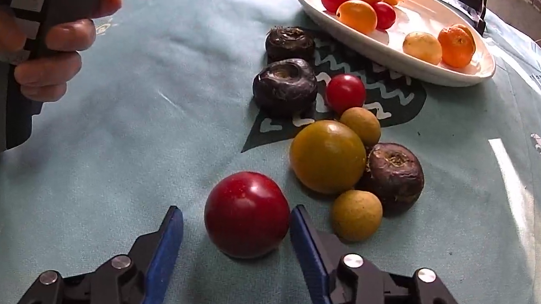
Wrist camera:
Suppose a caption reads 'the pale yellow fruit at (357, 210) appears on the right side of the red tomato at (247, 210)'. Is the caption in error? Format: JSON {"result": "no"}
The pale yellow fruit at (357, 210) sits toward which compass direction, west or east, if this photo was taken with the camera level and looking north? Format: JSON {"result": "east"}
